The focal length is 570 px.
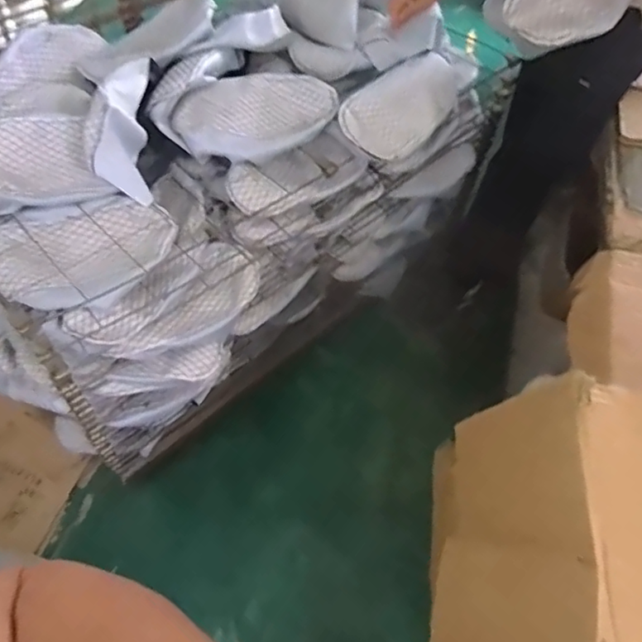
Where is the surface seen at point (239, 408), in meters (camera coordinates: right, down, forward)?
(-0.195, 0.206, 1.352)

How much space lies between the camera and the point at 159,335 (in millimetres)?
968

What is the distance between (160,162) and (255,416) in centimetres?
62.8

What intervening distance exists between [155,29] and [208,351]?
0.67 metres

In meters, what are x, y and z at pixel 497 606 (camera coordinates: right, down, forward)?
(0.206, 0.334, 0.695)

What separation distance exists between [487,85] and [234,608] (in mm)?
1258

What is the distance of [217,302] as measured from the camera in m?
1.02

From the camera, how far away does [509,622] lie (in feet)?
2.21

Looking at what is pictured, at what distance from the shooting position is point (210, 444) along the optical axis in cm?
132.6

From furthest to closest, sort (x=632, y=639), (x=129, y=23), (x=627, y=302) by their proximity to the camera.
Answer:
(x=129, y=23) > (x=627, y=302) > (x=632, y=639)

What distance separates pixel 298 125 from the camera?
104.9 cm

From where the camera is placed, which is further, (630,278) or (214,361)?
(214,361)

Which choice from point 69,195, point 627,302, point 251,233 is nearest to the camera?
point 627,302

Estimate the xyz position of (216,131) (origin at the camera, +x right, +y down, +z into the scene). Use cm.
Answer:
(-19.1, -34.6, 102.2)

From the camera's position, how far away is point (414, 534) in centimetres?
126.7

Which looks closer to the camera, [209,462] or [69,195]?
[69,195]

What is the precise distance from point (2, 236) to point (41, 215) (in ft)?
0.23

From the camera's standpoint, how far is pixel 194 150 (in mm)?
1032

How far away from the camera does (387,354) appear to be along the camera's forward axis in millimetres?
1496

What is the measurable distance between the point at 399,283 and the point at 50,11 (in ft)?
3.35

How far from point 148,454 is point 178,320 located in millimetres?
400

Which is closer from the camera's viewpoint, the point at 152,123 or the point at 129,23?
the point at 152,123

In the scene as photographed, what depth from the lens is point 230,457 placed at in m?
1.33
